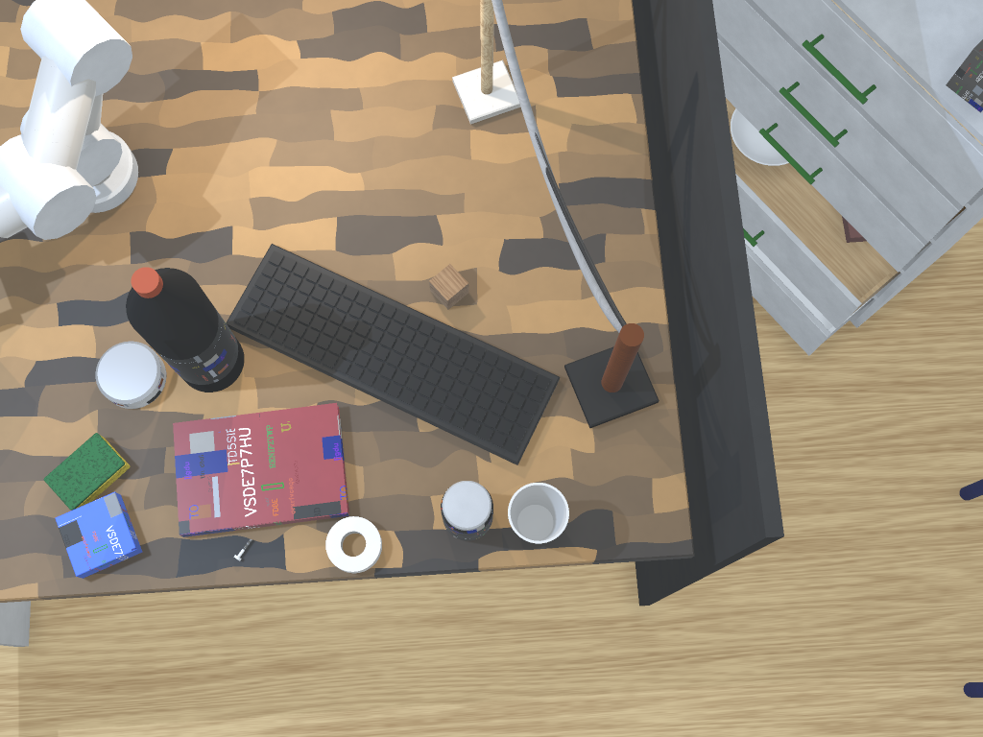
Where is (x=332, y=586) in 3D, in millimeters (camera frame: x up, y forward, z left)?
(-426, 2228, 310)

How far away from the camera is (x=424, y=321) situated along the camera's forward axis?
1524mm

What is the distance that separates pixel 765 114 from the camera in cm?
210.2

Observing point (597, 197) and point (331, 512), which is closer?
point (331, 512)

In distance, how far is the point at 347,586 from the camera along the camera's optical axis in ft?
7.31

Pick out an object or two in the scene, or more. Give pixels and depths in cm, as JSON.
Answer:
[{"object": "box", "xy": [98, 534], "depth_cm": 143.3}, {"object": "can", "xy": [131, 374], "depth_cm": 148.3}]

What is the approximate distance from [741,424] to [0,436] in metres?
0.95

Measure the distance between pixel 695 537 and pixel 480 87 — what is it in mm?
708

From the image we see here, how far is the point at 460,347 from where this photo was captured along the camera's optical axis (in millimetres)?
1514

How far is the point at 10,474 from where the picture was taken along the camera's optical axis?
148.1 cm

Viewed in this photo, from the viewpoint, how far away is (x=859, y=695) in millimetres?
2180

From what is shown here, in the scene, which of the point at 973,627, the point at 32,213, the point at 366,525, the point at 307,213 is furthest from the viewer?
the point at 973,627

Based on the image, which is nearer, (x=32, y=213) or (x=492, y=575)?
(x=32, y=213)

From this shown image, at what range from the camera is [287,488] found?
57.36 inches

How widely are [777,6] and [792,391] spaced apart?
0.81 metres

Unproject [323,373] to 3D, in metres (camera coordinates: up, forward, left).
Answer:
(-0.007, 1.521, 0.224)

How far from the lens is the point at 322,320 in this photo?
1524mm

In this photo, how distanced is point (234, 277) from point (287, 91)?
0.950 feet
